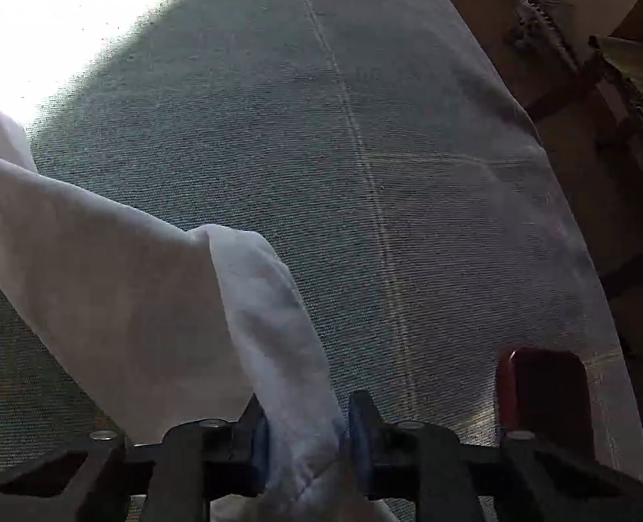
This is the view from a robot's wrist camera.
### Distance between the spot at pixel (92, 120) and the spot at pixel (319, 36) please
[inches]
Around 6.0 inches.

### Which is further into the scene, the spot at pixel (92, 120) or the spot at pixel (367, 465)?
The spot at pixel (92, 120).

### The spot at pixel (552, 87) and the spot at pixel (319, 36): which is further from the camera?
The spot at pixel (552, 87).

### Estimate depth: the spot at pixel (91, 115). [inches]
Around 9.1 inches.

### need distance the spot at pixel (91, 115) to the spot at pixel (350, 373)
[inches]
Around 7.2 inches.

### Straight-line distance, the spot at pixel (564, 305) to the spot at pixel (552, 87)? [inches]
Around 45.1 inches.

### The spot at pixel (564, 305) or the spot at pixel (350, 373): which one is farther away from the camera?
The spot at pixel (564, 305).

